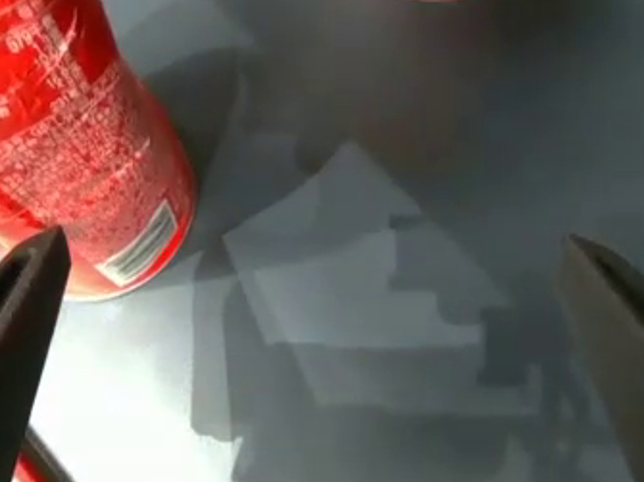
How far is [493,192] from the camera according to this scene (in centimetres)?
22.6

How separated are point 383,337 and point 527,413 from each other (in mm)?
51

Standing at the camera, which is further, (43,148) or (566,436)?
(566,436)

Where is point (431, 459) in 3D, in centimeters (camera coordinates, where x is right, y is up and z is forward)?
(3.4, -6.9, 19.7)

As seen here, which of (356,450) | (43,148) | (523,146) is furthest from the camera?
(523,146)

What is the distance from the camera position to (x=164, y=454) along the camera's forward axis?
0.192 m

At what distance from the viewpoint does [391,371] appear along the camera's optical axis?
0.671 feet

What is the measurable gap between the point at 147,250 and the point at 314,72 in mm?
95

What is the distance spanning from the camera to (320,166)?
0.224 m

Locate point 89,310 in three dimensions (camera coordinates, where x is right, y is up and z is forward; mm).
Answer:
(-78, -23, 203)

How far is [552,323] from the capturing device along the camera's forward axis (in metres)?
0.213

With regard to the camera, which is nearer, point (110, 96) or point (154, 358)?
point (110, 96)

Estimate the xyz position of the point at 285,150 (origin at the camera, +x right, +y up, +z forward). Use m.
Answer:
(-0.013, 0.032, 0.224)

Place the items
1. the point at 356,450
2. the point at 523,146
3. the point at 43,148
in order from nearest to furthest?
1. the point at 43,148
2. the point at 356,450
3. the point at 523,146

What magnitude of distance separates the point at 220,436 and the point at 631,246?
15.3 cm

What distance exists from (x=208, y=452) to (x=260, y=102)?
0.123 metres

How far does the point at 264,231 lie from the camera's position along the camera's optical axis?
0.705ft

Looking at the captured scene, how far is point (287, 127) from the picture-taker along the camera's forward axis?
0.227m

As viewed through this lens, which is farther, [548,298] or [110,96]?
[548,298]

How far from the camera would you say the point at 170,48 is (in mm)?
231

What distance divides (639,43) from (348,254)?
138 millimetres

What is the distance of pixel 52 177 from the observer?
11.9cm

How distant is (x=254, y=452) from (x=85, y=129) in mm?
119
